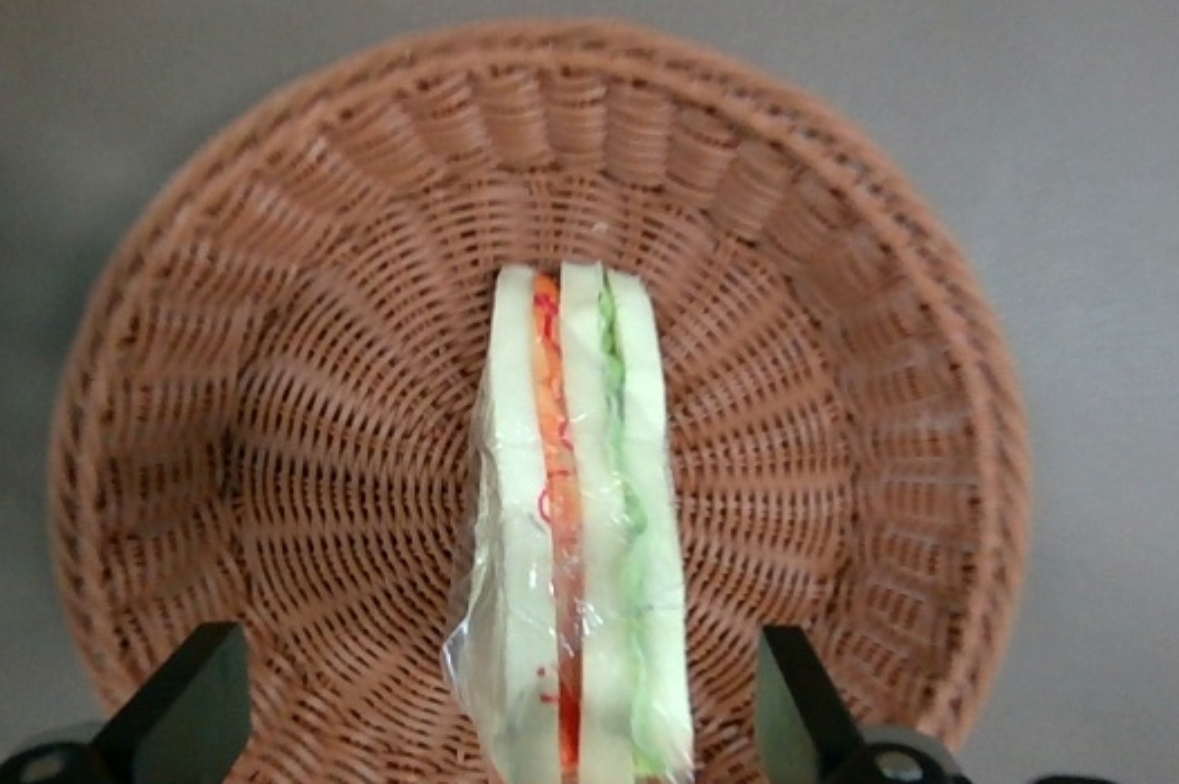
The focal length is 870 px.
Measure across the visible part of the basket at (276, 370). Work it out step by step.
True span ~ 28.9 cm
Edge pixels: (52, 454), (1027, 454)
Apparent span = 1027 - 52 = 975 px
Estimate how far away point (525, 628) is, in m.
0.207
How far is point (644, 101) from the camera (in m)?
0.252
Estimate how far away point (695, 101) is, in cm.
24.4
